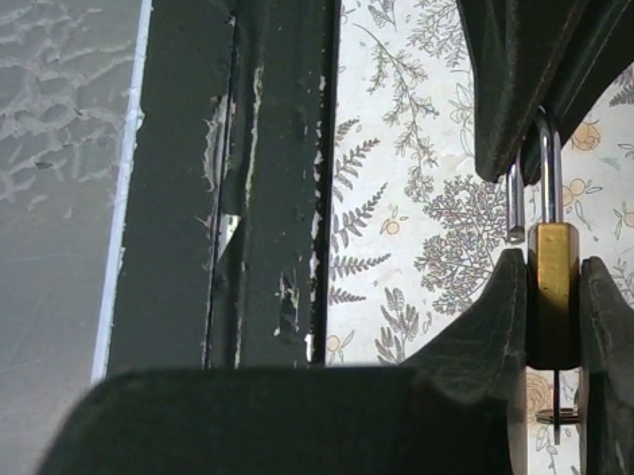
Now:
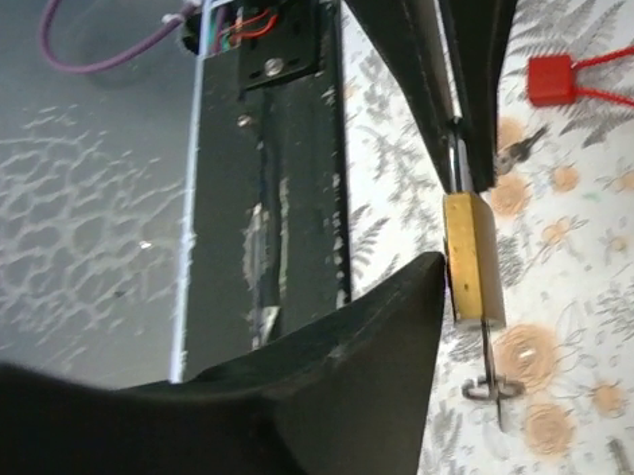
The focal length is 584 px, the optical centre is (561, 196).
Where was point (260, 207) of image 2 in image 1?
[228, 97]
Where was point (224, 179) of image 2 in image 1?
[184, 53]
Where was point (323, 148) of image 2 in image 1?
[310, 41]
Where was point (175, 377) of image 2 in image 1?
[112, 275]
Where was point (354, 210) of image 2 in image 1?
[341, 123]
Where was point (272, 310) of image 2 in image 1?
[233, 219]
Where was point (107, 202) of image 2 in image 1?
[29, 50]
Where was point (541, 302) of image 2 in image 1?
hidden
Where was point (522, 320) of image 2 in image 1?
hidden
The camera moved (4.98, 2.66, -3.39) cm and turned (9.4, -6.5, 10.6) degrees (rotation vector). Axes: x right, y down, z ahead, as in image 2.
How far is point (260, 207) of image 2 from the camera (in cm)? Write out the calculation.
In image 1: (228, 97)
Lens distortion: small
With the camera's turn undone = (228, 97) rotated by (-9.4, 6.5, -10.6) degrees = (309, 249)
Parallax in x = 309 − 260 = 49 px
Pixels from centre = 309 − 561 = -252 px
Depth = (focal length × move right − pixels from centre × move ahead) ÷ parallax = (584 × 4.98 − (-252) × (-3.39)) ÷ 49 = (2908.32 − 854.28) ÷ 49 = 2054.04 ÷ 49 = 41.9 cm
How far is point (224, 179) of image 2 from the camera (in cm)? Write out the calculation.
In image 1: (184, 53)
Lens distortion: small
With the camera's turn undone = (184, 53) rotated by (-9.4, 6.5, -10.6) degrees = (267, 217)
Parallax in x = 267 − 224 = 43 px
Pixels from centre = 267 − 561 = -294 px
Depth = (focal length × move right − pixels from centre × move ahead) ÷ parallax = (584 × 4.98 − (-294) × (-3.39)) ÷ 43 = (2908.32 − 996.66) ÷ 43 = 1911.66 ÷ 43 = 44.5 cm
